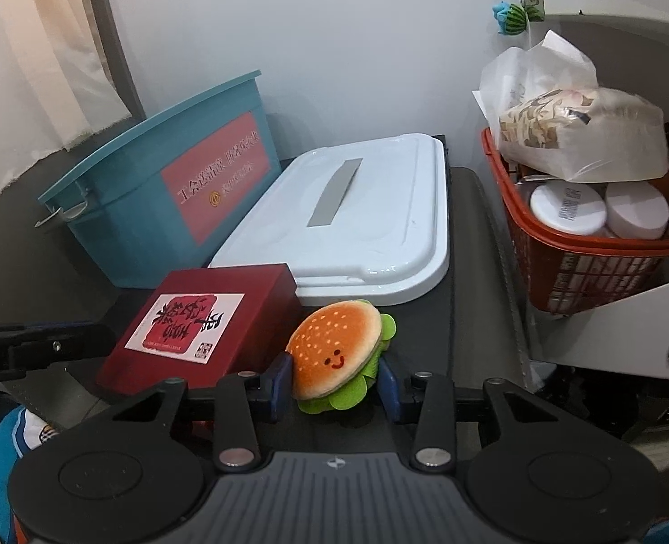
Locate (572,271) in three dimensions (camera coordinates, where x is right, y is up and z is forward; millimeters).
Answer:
(150, 2, 172)

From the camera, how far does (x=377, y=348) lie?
0.13m

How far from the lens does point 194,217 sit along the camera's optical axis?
0.29 meters

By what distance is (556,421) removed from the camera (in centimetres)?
6.1

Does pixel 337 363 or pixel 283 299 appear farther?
pixel 283 299

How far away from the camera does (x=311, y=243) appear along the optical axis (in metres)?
0.25

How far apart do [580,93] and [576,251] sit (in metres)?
0.10

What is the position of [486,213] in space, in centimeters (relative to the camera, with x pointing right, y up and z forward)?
(17.3, 6.7, 35.1)

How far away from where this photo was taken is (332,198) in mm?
305

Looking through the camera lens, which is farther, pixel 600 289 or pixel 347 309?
pixel 600 289

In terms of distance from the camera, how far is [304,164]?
40.2cm

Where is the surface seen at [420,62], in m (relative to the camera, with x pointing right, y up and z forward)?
(0.108, 0.266, 0.355)

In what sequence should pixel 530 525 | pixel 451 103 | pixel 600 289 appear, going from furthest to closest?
pixel 451 103 > pixel 600 289 > pixel 530 525

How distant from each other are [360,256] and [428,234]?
0.05 meters

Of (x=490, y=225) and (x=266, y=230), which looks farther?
(x=490, y=225)

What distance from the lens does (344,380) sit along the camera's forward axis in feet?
0.39

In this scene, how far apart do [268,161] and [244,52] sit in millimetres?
186

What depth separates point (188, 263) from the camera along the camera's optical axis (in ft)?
0.96

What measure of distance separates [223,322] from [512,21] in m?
0.40

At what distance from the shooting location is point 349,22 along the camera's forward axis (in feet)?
1.12

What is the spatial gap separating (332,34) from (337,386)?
0.43 m

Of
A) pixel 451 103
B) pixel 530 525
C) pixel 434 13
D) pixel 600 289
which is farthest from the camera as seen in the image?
pixel 451 103

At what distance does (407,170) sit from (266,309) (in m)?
0.20
